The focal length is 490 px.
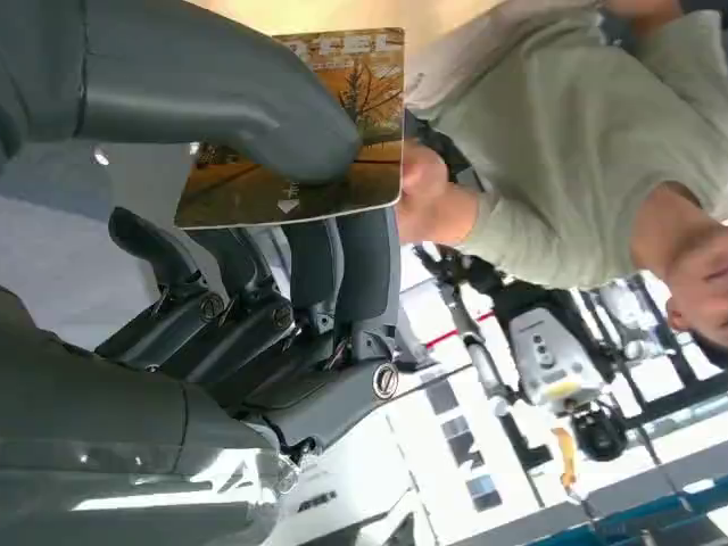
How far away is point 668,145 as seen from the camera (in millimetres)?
648

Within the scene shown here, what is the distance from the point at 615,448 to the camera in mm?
1441

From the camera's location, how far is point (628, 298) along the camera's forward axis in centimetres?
133.4

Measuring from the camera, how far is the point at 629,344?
1.348 metres

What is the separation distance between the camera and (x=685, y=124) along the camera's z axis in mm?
649

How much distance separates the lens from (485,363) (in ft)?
5.463
